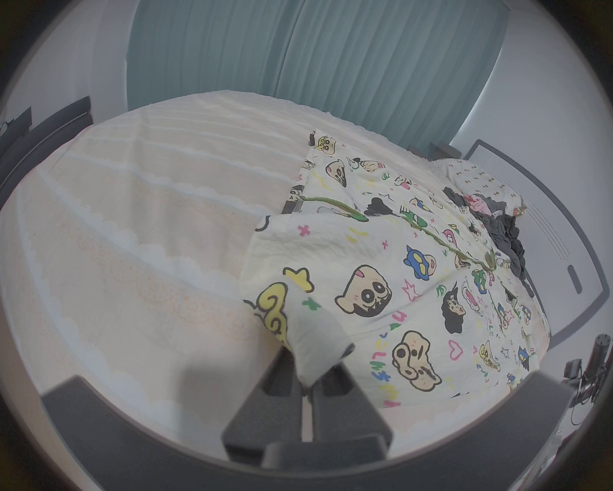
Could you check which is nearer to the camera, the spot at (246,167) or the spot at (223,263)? the spot at (223,263)
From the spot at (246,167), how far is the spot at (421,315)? 24.7 centimeters
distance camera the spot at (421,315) 11.6 centimeters
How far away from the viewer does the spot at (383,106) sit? 104.1 centimeters
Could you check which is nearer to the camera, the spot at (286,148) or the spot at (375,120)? the spot at (286,148)
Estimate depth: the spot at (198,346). 6.8 centimeters
